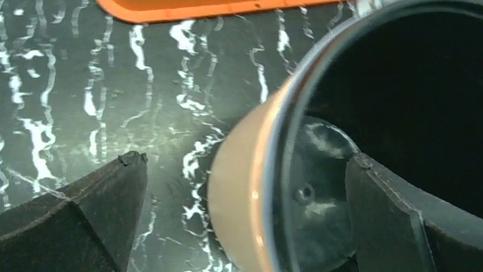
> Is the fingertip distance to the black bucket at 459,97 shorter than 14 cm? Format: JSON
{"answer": false}
